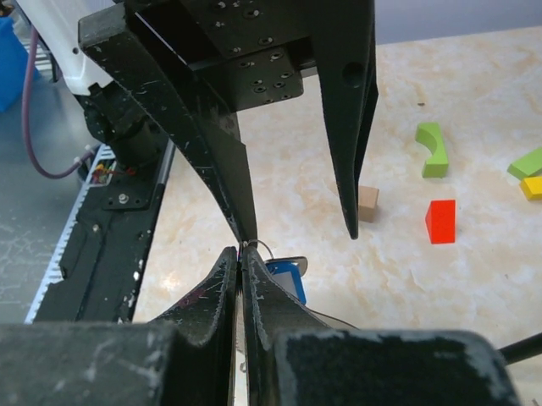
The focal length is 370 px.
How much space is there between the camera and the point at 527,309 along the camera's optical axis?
36.2 cm

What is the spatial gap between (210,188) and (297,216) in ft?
0.99

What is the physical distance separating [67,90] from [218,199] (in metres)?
0.69

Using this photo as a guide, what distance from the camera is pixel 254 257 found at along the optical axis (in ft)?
0.42

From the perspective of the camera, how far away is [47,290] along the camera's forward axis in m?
0.43

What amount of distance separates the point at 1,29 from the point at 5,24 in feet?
0.04

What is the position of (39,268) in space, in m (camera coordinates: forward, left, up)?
(0.451, 0.298, -0.084)

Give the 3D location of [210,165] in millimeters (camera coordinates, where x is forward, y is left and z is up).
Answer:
(159, 27, 16)

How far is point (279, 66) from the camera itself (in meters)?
0.16

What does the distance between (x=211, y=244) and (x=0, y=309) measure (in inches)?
10.52

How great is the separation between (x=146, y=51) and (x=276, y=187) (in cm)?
37.8

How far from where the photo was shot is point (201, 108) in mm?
154

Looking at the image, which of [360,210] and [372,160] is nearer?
[360,210]

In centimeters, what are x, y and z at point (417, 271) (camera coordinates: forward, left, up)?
(39.9, -15.7, -7.3)

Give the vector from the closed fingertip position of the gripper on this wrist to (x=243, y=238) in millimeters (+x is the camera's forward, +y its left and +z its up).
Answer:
(31, 2, 4)

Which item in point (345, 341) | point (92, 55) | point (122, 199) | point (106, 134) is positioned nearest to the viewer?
point (345, 341)

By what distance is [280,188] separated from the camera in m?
0.49

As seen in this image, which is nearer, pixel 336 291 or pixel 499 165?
pixel 336 291

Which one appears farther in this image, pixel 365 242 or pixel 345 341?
pixel 365 242

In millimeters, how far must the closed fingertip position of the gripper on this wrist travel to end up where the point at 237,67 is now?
81

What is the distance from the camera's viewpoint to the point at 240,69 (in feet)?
0.53

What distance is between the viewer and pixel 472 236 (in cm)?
41.6

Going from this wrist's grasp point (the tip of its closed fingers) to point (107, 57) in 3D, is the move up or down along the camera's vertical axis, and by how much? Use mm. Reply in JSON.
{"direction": "up", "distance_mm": 71}

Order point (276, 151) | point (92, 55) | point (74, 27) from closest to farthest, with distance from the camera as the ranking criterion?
point (92, 55) < point (74, 27) < point (276, 151)

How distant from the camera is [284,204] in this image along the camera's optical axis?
1.561 feet

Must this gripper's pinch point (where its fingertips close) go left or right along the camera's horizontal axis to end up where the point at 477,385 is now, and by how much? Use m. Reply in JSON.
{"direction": "right", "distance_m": 0.029}

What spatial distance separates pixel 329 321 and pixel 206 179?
0.27 meters
